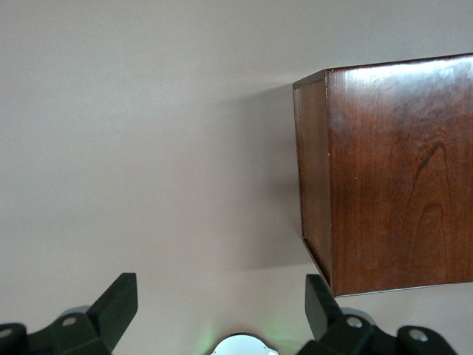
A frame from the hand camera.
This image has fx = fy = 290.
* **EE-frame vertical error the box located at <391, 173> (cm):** 5.1 up
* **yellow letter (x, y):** Not in this picture.
